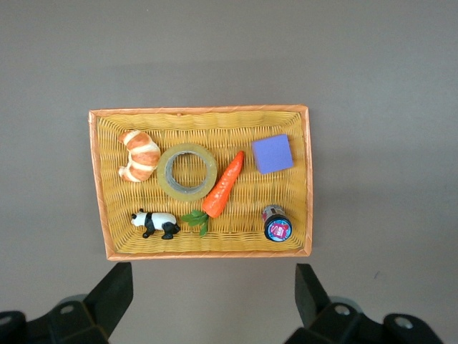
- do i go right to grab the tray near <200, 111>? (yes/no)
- No.
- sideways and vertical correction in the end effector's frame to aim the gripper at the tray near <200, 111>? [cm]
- 4.6 centimetres to the left and 14.6 centimetres up.
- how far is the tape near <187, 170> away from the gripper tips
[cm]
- Roughly 42.0 centimetres.
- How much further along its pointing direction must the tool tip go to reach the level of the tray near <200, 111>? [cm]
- Roughly 34.4 centimetres.
